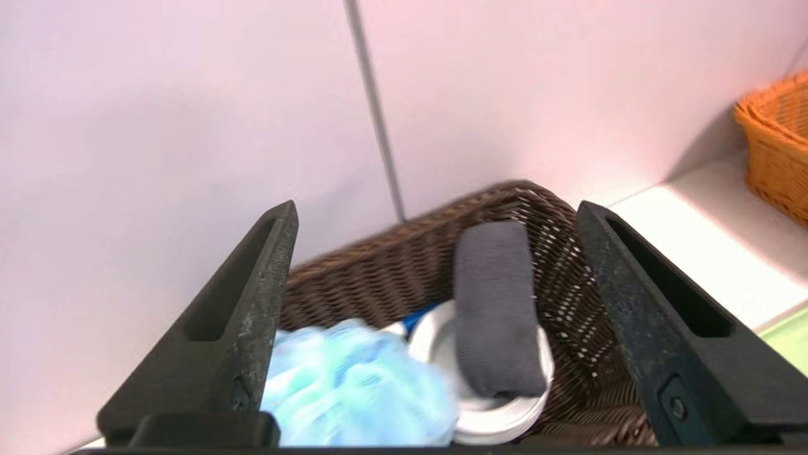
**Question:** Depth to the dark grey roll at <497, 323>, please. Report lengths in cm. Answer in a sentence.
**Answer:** The estimated depth of the dark grey roll at <497, 323> from the camera is 27.7 centimeters.

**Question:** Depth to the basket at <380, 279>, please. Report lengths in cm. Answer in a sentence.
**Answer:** The estimated depth of the basket at <380, 279> from the camera is 34.3 centimeters.

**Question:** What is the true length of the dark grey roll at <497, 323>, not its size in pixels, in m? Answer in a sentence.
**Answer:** Based on the photo, the length of the dark grey roll at <497, 323> is estimated at 0.120 meters.

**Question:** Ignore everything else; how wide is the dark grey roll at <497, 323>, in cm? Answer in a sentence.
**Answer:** From the image, the width of the dark grey roll at <497, 323> is estimated at 5.5 centimeters.

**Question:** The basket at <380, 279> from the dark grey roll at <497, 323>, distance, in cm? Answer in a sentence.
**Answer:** A straight line from the basket at <380, 279> to the dark grey roll at <497, 323> would be 10.8 centimeters long.

